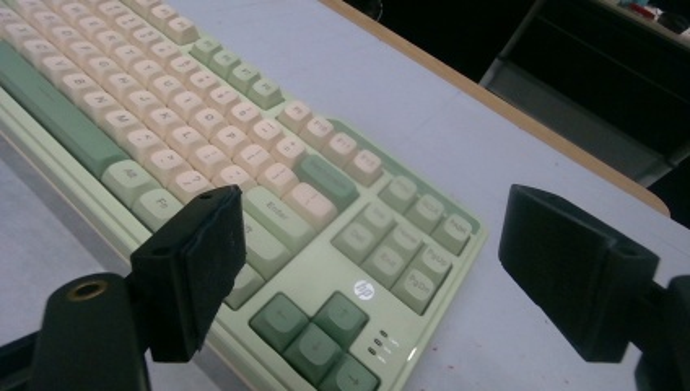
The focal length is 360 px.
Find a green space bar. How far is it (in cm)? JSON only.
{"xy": [49, 106], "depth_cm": 18.1}
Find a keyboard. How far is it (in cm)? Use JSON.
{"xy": [147, 119], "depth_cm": 19.7}
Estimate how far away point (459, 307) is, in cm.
21.5
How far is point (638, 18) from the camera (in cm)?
119.7
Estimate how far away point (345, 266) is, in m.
0.18
